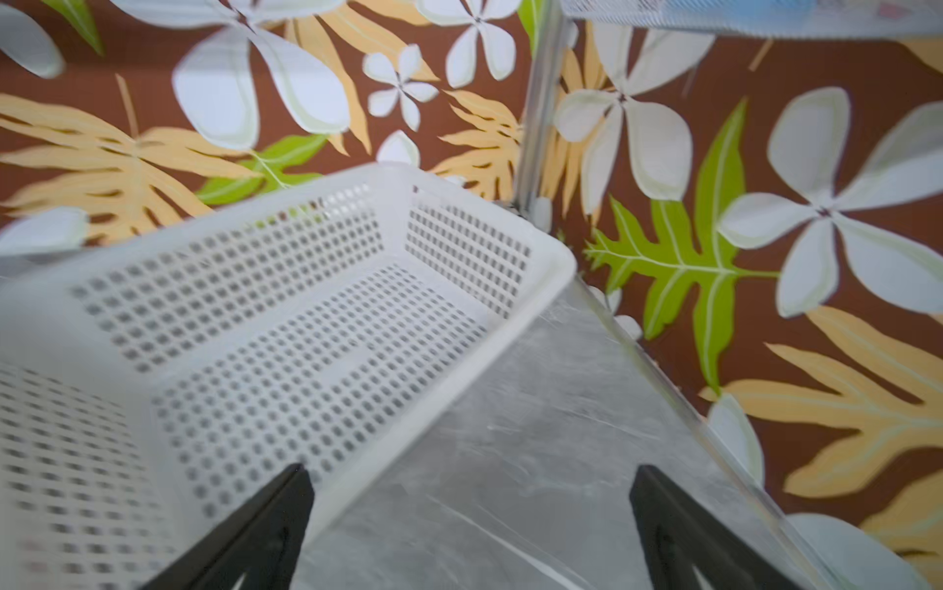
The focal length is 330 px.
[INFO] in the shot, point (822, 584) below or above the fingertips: Below.
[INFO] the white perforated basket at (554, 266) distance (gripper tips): 0.212 m.
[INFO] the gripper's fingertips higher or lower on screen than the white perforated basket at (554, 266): Lower.
